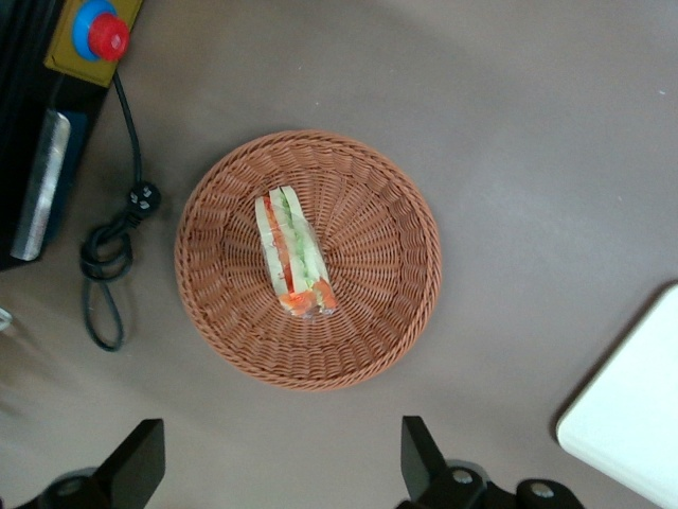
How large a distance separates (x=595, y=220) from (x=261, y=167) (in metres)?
0.400

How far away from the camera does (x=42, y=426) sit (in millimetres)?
558

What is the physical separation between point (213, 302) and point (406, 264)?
0.230 m

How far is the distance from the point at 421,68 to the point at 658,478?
61.2 cm

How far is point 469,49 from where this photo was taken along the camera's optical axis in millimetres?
461

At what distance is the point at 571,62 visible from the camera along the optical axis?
0.460m

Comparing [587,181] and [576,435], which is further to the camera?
[576,435]

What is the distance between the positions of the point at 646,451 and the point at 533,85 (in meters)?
0.493

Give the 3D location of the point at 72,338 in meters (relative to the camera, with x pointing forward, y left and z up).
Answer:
(0.534, 0.352, -0.103)

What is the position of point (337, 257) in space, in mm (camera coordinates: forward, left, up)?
(491, 5, 3)

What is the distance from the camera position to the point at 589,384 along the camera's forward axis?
0.525 meters

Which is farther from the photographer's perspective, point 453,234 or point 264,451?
point 264,451

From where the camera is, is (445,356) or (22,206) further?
(445,356)

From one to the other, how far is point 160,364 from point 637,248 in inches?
24.26

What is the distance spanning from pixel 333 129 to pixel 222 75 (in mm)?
141

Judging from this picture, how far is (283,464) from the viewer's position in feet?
1.832

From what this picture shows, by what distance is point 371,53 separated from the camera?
464 mm

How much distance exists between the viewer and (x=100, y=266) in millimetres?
483

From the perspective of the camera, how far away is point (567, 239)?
495 mm

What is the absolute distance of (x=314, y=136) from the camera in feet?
1.425

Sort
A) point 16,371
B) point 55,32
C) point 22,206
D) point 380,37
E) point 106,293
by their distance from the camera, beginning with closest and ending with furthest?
point 55,32 → point 22,206 → point 380,37 → point 106,293 → point 16,371

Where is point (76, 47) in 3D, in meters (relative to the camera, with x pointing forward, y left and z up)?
(0.375, 0.244, 0.195)

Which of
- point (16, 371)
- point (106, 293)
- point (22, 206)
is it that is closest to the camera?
point (22, 206)
